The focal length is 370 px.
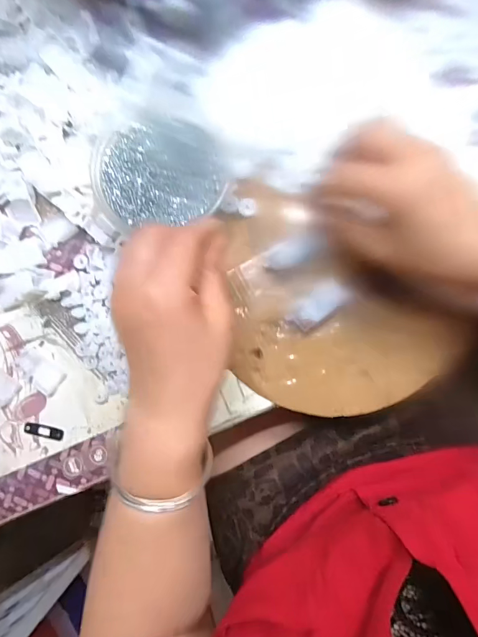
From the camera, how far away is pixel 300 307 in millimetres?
301

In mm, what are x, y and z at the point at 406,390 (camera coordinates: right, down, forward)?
(138, 60, 303)

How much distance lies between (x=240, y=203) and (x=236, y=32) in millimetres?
142

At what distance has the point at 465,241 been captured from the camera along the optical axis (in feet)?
0.717

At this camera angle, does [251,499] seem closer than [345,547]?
No

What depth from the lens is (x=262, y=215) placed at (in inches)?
12.91

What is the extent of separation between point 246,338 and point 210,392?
4.15 inches

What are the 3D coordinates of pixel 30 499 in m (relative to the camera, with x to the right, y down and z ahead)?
(-0.185, 0.160, 0.325)

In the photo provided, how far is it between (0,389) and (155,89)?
0.955 ft

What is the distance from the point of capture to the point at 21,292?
322mm

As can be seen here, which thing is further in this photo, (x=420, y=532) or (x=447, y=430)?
(x=447, y=430)

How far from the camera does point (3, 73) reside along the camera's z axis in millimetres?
333

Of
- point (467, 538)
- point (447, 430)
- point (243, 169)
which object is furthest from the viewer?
point (447, 430)

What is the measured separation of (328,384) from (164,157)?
230 millimetres

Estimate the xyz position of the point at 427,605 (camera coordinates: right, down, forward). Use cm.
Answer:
(9.8, 15.0, 19.2)

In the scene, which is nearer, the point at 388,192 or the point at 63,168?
the point at 388,192

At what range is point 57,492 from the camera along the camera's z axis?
0.325m

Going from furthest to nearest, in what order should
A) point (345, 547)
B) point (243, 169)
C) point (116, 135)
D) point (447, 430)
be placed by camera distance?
point (447, 430) → point (243, 169) → point (116, 135) → point (345, 547)

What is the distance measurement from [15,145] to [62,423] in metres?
0.250

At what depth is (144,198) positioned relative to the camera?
28.9cm

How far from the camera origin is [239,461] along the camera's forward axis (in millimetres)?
404

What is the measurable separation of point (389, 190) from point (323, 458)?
0.916ft

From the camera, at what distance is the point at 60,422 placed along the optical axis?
0.330 meters
